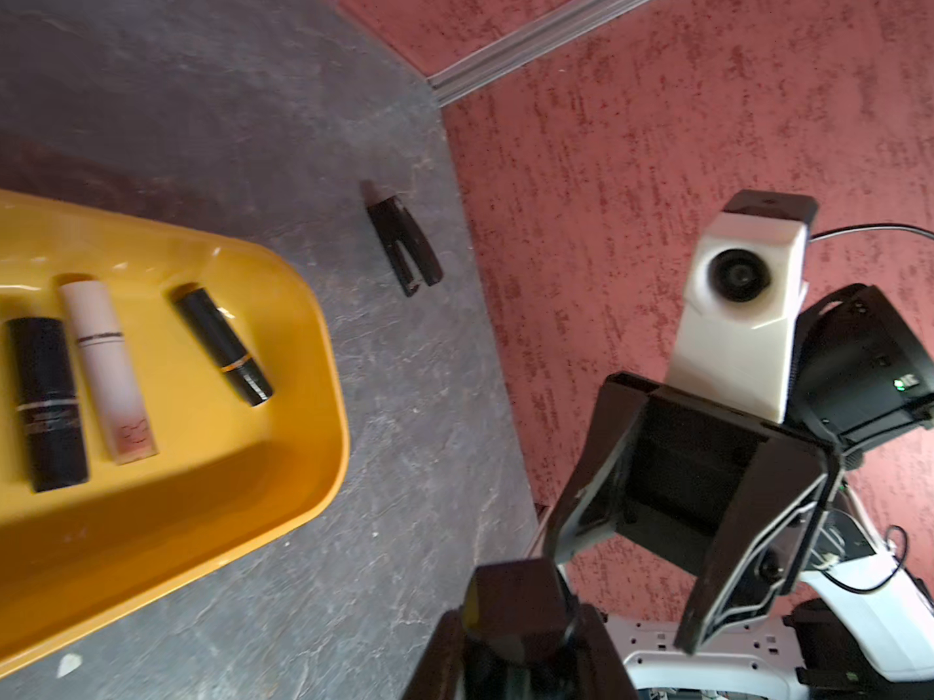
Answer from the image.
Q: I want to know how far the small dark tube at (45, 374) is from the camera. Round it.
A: 21 centimetres
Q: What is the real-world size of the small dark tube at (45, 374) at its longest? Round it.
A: 8 centimetres
